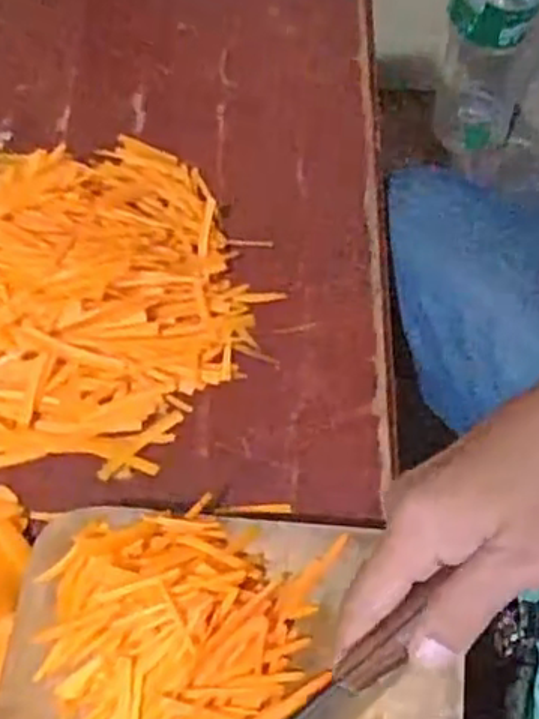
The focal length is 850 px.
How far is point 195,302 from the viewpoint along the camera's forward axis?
55.6 cm

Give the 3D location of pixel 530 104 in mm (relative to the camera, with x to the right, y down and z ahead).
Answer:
(371, -358, 1177)

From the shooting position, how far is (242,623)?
42.2 cm

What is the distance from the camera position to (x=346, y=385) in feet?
1.754

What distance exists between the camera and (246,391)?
0.541m

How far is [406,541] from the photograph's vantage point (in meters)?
0.347

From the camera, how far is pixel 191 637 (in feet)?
1.350

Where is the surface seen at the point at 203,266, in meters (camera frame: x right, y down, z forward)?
(-0.039, -0.058, 0.562)

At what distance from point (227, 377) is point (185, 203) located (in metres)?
0.130

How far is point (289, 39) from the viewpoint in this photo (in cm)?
68.7

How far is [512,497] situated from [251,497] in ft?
0.679

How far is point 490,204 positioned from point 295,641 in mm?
367

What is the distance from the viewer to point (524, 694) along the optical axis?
54.3 centimetres

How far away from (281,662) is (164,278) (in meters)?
0.246

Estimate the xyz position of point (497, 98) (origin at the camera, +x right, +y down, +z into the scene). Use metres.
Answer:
(0.317, -0.357, 1.155)

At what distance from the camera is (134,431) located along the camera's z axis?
0.533 meters
